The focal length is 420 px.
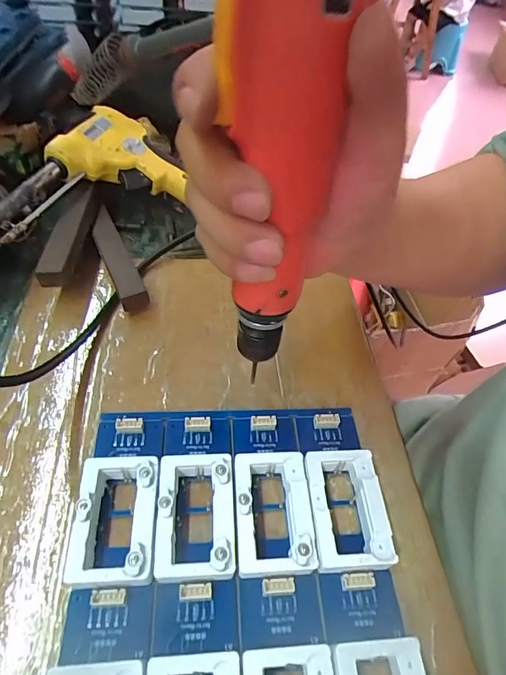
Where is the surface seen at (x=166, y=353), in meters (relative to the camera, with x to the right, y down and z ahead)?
(-0.062, 0.012, 0.303)

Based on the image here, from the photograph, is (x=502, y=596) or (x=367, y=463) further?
(x=367, y=463)

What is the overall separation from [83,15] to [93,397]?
0.592m

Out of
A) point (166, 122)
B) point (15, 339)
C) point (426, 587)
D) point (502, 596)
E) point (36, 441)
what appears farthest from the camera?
point (166, 122)

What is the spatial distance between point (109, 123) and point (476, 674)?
45.3cm

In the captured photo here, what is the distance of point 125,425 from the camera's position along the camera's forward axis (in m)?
0.255

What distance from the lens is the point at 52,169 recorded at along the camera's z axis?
339 millimetres

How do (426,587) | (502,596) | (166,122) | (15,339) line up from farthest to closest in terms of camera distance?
(166,122) → (15,339) → (426,587) → (502,596)

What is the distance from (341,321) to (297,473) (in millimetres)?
141

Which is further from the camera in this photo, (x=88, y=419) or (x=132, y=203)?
(x=132, y=203)

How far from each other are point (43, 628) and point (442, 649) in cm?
19.3

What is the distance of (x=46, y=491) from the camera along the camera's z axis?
23.6 cm

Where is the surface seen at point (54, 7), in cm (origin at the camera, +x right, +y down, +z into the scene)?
(-26.8, -44.5, 56.8)

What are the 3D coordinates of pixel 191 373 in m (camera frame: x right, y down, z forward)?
(-0.043, 0.025, 0.295)

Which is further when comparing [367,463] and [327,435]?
[327,435]

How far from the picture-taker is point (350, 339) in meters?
0.329

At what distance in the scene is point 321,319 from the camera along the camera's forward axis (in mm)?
342

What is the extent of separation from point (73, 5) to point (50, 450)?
0.622 meters

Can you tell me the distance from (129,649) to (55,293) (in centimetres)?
23.7

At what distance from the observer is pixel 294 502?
0.229 m

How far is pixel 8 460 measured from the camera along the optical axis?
0.246 metres

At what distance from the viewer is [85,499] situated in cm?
21.7

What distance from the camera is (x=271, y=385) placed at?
0.970ft
